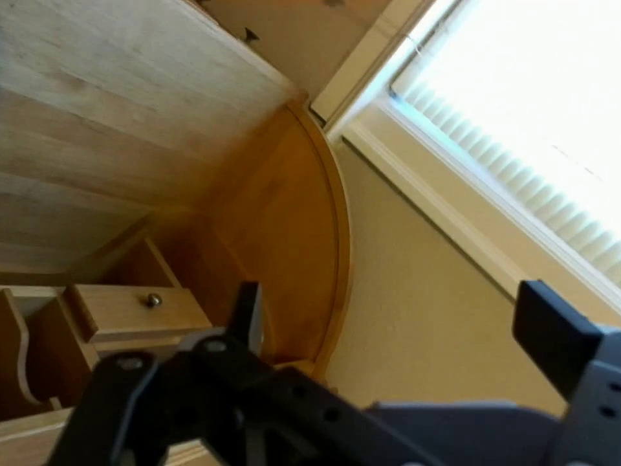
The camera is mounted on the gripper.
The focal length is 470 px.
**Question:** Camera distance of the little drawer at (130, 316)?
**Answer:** 64.5 centimetres

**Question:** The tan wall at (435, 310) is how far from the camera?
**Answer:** 72.1 centimetres

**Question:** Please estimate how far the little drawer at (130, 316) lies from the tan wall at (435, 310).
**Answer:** 44.1 centimetres

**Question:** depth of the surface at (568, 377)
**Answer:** 13.2 centimetres

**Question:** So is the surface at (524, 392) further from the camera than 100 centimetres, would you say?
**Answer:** no

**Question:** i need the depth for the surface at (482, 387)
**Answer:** 66.6 centimetres

